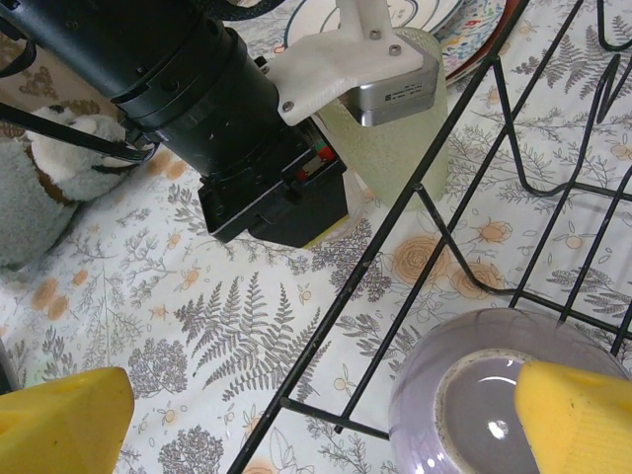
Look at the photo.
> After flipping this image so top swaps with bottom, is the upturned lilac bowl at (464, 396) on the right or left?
right
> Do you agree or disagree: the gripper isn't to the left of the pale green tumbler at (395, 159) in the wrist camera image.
disagree
